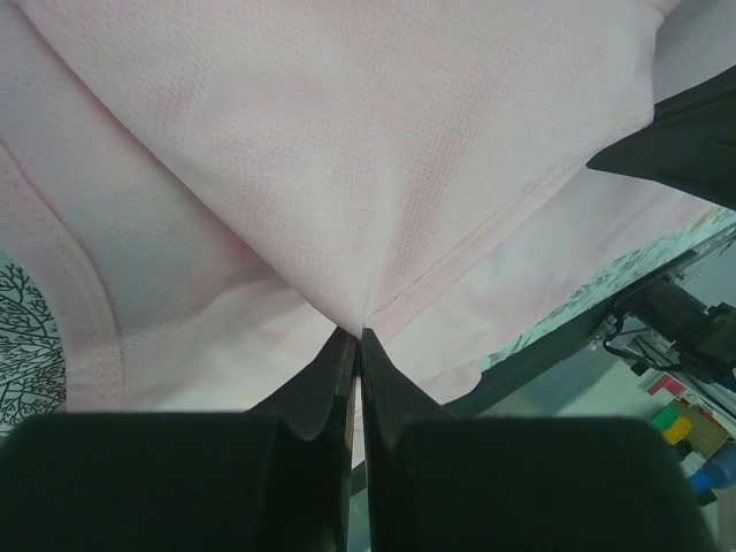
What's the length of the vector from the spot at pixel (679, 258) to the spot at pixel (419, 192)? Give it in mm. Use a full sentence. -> The vector from the spot at pixel (679, 258) to the spot at pixel (419, 192) has a length of 595 mm.
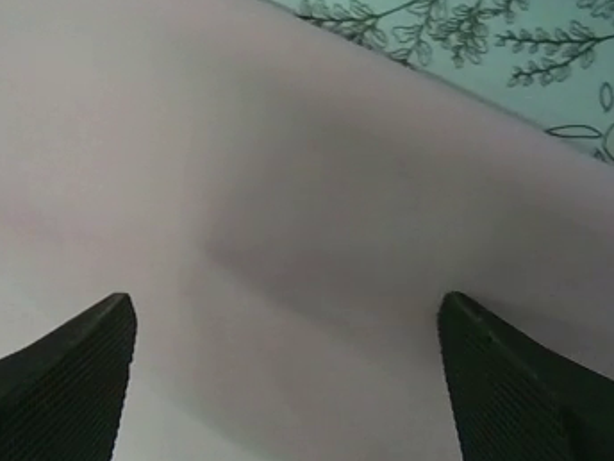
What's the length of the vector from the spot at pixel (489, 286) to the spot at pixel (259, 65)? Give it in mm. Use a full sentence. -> The vector from the spot at pixel (489, 286) to the spot at pixel (259, 65) has a length of 68 mm.
